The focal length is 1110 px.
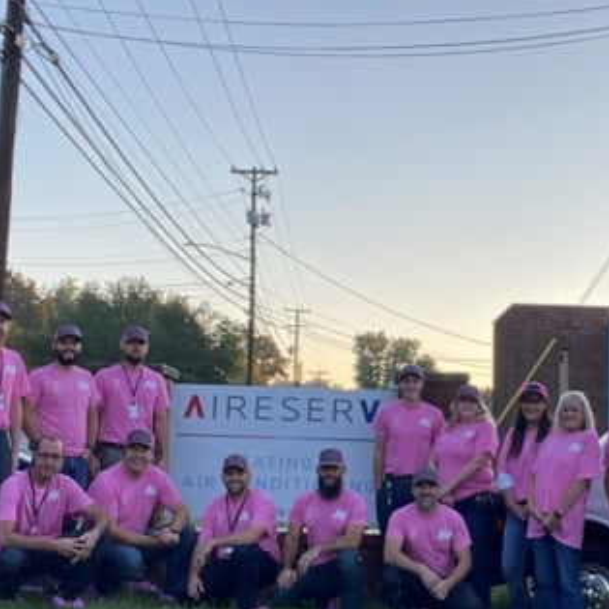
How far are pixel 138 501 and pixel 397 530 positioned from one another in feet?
6.08

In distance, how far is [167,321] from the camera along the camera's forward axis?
203 ft

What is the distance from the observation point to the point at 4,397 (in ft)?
25.5

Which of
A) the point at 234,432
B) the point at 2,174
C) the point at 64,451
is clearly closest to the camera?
the point at 64,451

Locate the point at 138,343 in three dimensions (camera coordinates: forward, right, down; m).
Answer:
(8.32, -1.20, 0.29)

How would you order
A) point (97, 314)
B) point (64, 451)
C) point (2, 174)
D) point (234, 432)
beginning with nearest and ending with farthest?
point (64, 451), point (234, 432), point (2, 174), point (97, 314)

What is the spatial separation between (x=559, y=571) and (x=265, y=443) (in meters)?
3.49

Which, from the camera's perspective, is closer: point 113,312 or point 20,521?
point 20,521

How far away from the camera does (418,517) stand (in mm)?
7309

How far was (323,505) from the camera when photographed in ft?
25.1

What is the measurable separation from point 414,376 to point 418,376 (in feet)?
0.16

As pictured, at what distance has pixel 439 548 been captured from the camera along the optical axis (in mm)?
7237

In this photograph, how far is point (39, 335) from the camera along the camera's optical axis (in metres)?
58.6

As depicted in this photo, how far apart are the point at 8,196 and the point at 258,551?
7987mm

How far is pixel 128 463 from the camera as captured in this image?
25.8 ft

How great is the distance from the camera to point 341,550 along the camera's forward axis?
7.38 m

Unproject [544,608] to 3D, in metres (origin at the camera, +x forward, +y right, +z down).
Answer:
(6.85, 1.51, 1.92)

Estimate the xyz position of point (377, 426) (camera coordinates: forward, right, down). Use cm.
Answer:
(823, 55, 91)

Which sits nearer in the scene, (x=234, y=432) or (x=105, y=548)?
(x=105, y=548)

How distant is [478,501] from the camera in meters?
7.66

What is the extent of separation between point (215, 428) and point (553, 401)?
12.5m

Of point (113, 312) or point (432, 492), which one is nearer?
point (432, 492)

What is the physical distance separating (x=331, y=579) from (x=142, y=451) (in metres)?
1.57
